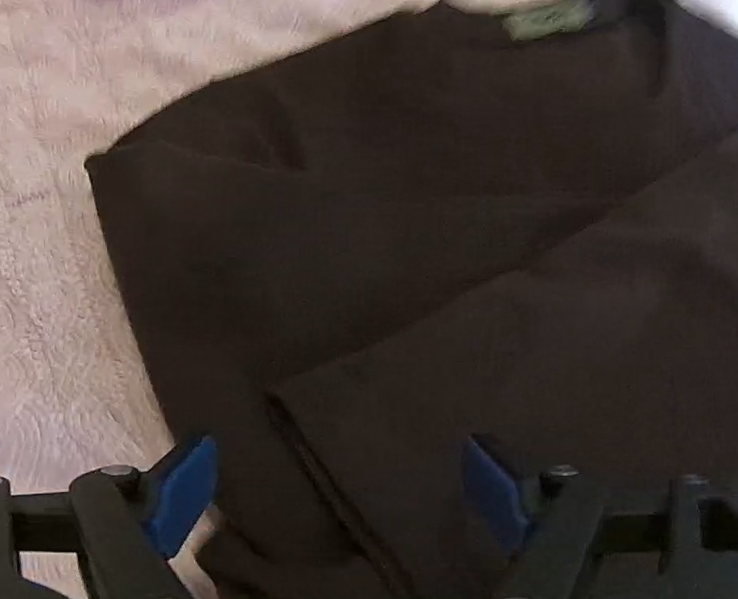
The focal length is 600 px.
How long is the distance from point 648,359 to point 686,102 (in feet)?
0.59

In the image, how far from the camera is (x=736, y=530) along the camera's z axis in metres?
0.08

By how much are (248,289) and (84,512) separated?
131mm

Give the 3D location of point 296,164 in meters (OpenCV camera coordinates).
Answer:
(-0.030, -0.056, 0.246)

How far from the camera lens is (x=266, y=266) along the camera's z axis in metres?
0.22

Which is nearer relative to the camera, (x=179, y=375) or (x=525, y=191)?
(x=179, y=375)

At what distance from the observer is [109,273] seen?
0.22m

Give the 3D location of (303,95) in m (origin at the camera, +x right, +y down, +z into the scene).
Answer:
(-0.029, -0.095, 0.268)

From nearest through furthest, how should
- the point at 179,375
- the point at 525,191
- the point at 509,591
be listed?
the point at 509,591, the point at 179,375, the point at 525,191

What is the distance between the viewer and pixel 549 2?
344mm

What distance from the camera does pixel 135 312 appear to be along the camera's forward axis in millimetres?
204

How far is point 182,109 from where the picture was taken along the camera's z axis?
0.814 feet

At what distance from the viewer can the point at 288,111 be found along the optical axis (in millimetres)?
260

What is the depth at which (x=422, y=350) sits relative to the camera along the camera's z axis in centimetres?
20.6

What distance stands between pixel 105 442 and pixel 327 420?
76 millimetres

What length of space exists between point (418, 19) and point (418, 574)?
0.28 metres

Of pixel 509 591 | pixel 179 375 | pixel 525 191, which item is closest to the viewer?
pixel 509 591

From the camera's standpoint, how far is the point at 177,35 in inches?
11.56

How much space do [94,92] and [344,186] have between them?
140 millimetres

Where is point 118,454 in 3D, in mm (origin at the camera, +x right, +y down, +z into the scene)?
(-82, 51, 183)

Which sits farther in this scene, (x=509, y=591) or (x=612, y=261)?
(x=612, y=261)

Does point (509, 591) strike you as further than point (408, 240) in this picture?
No

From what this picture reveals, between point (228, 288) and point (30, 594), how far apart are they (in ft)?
0.51
